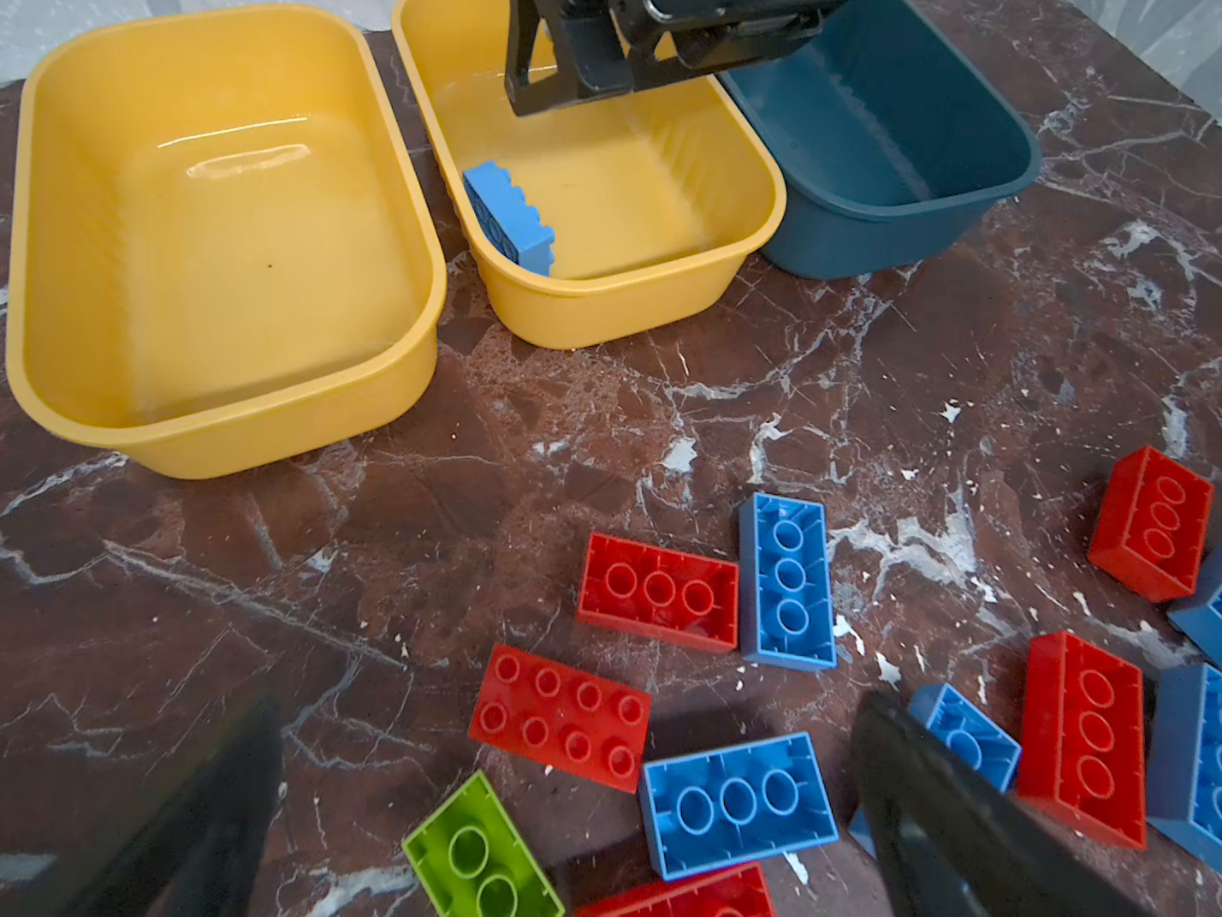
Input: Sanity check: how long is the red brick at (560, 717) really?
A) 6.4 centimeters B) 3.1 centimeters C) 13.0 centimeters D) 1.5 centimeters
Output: A
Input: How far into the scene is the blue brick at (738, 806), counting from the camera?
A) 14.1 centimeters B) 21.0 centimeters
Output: B
